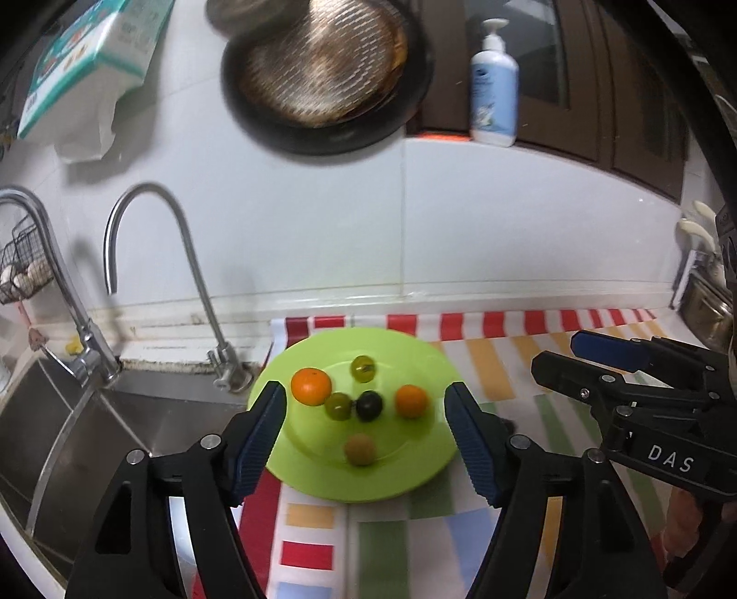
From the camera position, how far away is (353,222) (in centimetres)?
32.5

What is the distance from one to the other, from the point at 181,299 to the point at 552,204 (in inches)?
22.13

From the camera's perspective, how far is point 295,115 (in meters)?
0.22

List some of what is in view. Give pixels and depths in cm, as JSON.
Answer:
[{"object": "lime-green plate", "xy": [415, 479], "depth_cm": 19.5}, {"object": "curved steel faucet", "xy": [190, 249], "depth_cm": 23.1}]

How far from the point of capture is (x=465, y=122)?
30.9cm

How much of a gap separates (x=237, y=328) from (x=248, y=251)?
11.6 cm

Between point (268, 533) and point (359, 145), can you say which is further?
point (359, 145)

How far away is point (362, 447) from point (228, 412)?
0.598 feet

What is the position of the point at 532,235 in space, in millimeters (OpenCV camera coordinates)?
(233, -108, 335)

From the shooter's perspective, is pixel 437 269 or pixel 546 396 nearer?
pixel 546 396

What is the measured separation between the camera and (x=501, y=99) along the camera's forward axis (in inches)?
9.46

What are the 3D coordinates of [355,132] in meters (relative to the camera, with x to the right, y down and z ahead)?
(-0.010, -0.182, 0.244)

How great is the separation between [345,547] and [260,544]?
69mm

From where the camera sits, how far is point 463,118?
306 millimetres

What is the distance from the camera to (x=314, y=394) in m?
0.27

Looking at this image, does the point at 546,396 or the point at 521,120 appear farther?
the point at 521,120

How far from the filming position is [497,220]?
324mm

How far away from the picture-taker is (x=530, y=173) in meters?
0.29
